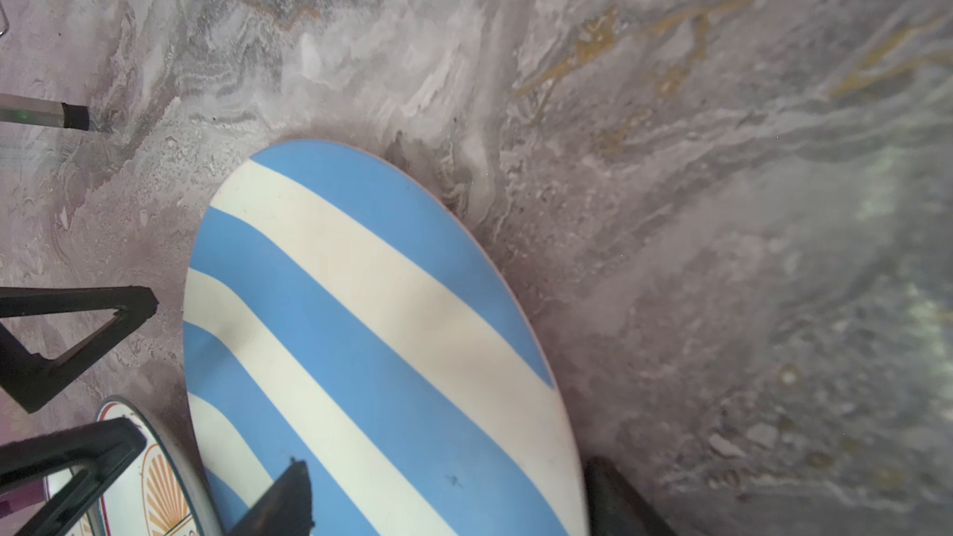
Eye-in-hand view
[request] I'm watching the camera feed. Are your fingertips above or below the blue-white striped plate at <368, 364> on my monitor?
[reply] below
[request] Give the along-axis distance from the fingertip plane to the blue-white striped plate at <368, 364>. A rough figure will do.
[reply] 38 mm
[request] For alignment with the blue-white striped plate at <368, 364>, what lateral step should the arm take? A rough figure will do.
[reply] 24 mm left
